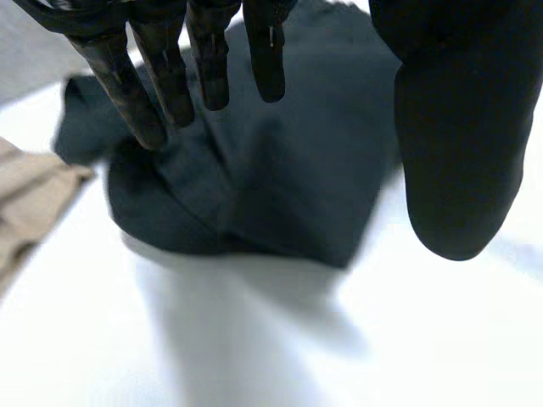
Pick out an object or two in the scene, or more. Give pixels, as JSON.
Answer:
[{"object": "shorts", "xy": [280, 178]}]

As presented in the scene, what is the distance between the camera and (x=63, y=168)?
31.5 cm
